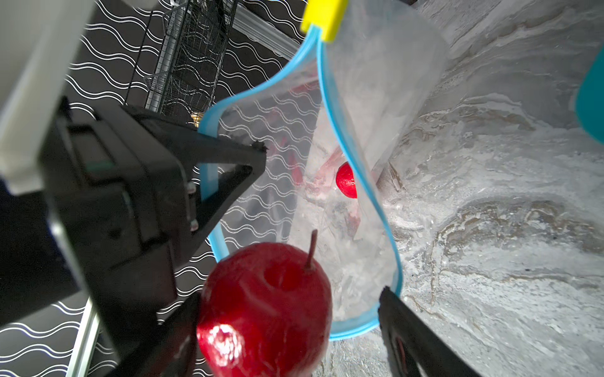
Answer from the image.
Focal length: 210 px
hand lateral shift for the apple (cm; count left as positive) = +0.9
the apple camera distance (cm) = 7.7
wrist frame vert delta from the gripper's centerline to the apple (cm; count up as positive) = +1.6
